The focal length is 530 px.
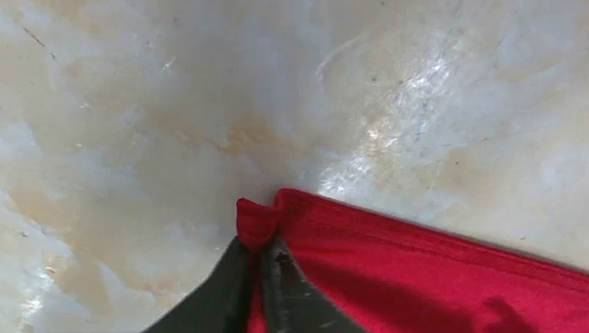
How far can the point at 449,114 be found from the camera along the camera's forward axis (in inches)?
5.17

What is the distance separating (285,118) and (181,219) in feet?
0.139

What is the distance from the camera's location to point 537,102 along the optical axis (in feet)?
0.430

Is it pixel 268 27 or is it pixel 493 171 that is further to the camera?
pixel 493 171

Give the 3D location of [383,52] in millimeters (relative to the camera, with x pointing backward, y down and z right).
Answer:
(-122, -26, 20)

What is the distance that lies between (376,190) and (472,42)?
0.044 meters

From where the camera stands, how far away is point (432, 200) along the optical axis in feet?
0.475

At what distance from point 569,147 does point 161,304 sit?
0.405 feet

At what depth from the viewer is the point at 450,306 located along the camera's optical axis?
0.530 feet

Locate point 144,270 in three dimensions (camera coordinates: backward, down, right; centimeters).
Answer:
(-15.3, 3.1, -4.5)

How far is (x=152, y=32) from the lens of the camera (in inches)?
4.60

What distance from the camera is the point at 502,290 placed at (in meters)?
0.160

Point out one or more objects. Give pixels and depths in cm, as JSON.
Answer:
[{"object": "napkin", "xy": [486, 303], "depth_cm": 16.2}]

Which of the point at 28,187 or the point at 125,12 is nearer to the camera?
the point at 125,12

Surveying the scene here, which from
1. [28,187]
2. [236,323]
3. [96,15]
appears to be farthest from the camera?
[28,187]

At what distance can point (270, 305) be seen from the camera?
9.4 centimetres

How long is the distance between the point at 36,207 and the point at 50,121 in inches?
1.12

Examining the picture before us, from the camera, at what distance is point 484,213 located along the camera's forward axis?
148mm
